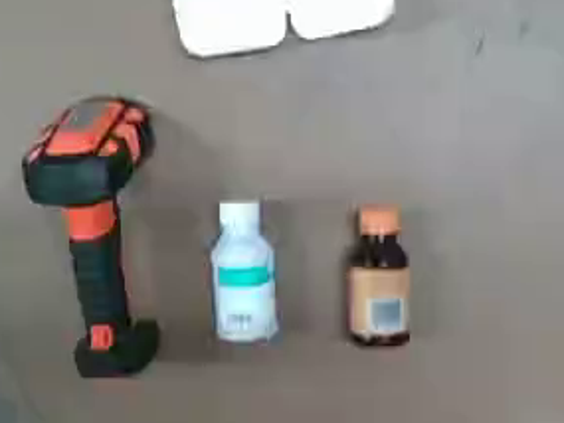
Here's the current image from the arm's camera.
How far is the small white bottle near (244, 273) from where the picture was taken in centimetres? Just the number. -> 54.8
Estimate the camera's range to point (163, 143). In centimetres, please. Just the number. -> 58.7
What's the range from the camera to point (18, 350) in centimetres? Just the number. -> 62.2
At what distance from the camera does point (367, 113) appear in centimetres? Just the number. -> 56.6
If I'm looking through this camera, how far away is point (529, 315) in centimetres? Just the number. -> 57.0
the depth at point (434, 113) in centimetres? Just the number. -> 56.0
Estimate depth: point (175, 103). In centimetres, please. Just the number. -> 58.2
